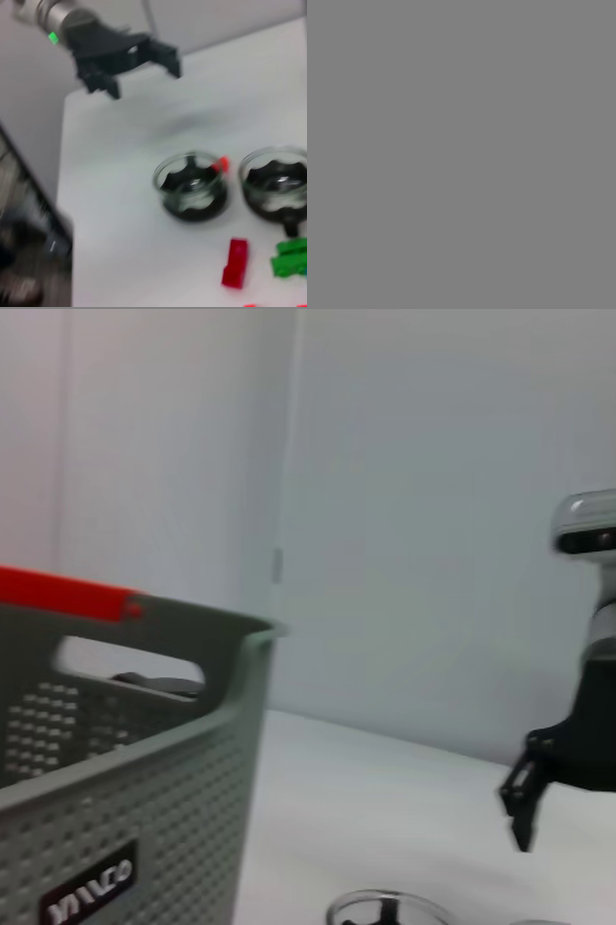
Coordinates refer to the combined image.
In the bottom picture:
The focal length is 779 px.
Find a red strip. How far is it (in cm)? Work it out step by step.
Pixel: (39, 584)
Edge pixels: (44, 610), (49, 574)
Size in pixels = √((49 - 44)² + (610 - 574)²) = 36 px
Real size ≈ 2.4 cm
Distance from the camera = focal length × real size / size in pixels = 779 × 2.4 / 36 = 51.9 cm
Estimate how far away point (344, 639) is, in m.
0.972
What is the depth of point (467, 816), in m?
0.730
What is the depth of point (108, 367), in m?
0.644
